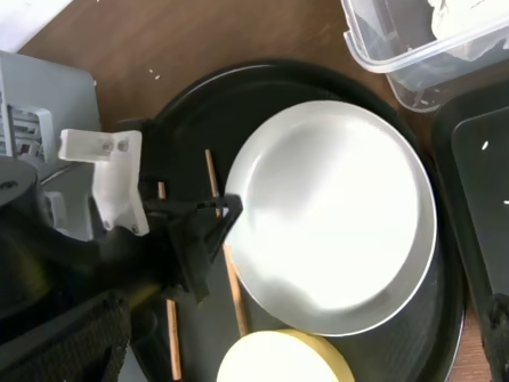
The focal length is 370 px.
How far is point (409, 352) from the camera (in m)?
0.28
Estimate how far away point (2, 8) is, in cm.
48.5
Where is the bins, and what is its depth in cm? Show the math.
Pixel: (297, 354)
Edges: (225, 355), (341, 355)
Size in pixels = 341 - 225 = 116 px
True size: about 9.5 cm
Depth = focal length * true size / size in pixels = 370 * 9.5 / 116 = 30.3 cm
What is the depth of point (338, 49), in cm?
32.3
